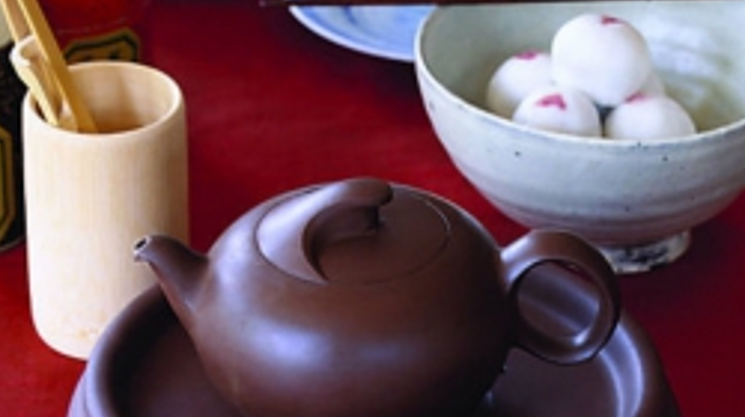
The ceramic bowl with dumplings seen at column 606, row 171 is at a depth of 113.6 cm.
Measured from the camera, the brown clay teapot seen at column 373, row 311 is 99.6 cm away.
